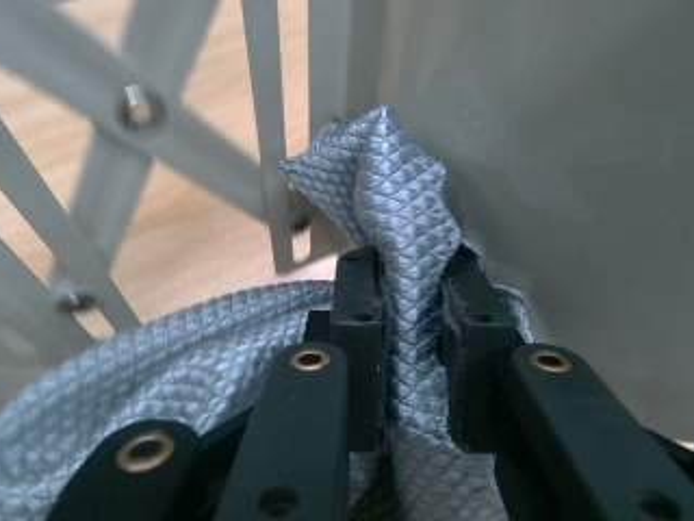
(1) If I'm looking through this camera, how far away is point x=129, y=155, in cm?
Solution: About 10.0 cm.
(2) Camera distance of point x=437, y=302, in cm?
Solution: I'd say 9.1 cm.
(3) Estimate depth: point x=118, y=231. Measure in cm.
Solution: Maybe 11.4 cm.
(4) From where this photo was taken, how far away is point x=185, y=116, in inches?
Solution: Depth: 3.8 in.
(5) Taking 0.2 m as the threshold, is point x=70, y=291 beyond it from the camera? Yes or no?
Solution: no
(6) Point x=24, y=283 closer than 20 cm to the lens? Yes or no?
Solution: yes
